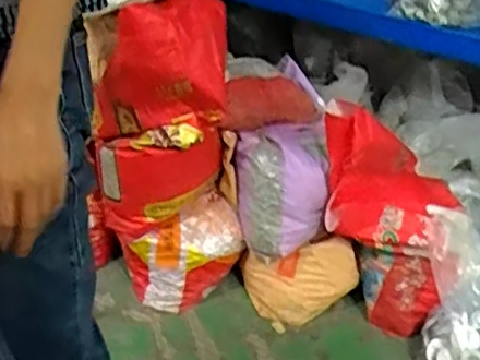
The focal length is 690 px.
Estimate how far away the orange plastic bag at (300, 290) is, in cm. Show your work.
Edges: (247, 294), (359, 275)
Physical size ≈ 24.5 cm
Size in pixels = √((359 − 247)² + (294 − 275)²) = 114 px
Distance from the camera = focal length × physical size / size in pixels = 690 × 24.5 / 114 = 148.3 cm
